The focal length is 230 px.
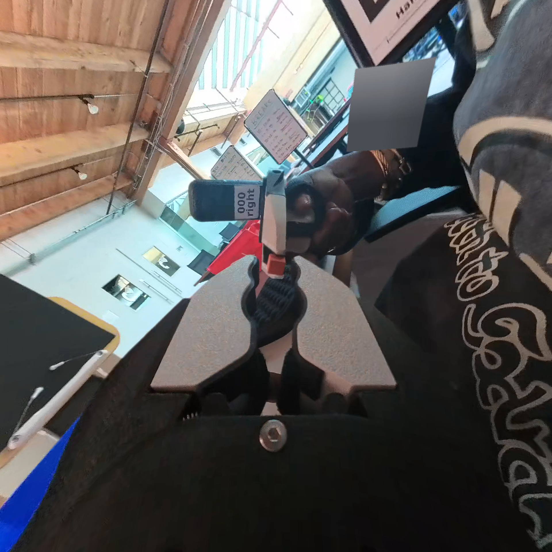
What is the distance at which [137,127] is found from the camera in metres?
4.281

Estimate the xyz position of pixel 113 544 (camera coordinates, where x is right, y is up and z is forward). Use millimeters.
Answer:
(-26, -43, 37)

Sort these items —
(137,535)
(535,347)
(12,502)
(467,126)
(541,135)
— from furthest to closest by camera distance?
1. (12,502)
2. (467,126)
3. (535,347)
4. (541,135)
5. (137,535)

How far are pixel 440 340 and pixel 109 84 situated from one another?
191.17 inches

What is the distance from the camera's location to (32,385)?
1.648ft

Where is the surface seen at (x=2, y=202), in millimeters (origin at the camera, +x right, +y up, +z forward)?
(-3918, 1056, 3317)

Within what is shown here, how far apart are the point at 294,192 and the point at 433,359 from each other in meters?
0.159

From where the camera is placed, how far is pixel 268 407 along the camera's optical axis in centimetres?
19.1

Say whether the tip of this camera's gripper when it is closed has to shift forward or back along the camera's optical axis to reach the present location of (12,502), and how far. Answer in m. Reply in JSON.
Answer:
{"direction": "forward", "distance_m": 0.164}

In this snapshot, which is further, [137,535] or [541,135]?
[541,135]

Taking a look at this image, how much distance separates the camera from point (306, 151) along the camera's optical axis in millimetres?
2922

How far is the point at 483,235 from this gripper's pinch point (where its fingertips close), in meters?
0.131

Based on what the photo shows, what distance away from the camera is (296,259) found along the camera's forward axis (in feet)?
0.393

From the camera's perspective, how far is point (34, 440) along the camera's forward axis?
4.148 metres

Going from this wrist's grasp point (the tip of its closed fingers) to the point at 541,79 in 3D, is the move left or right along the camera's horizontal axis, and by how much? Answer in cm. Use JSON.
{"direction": "right", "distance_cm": 8.1}

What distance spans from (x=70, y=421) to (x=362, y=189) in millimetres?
2727

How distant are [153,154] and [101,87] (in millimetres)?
1555

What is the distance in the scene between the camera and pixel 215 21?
10.590 ft

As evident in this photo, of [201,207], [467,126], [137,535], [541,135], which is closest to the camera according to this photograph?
[137,535]

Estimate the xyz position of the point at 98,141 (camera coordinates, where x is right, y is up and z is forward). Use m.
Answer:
(-2.765, 2.097, 3.613)

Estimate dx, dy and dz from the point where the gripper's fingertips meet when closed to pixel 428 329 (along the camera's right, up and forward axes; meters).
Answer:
(0.097, -0.044, 0.003)

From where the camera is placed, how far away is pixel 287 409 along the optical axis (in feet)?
0.542

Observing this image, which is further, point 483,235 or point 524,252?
point 483,235

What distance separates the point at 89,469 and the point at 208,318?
1.81 inches

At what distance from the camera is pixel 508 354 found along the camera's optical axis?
101mm

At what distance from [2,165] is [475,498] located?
14.100 ft

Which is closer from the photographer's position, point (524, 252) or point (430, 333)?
point (524, 252)
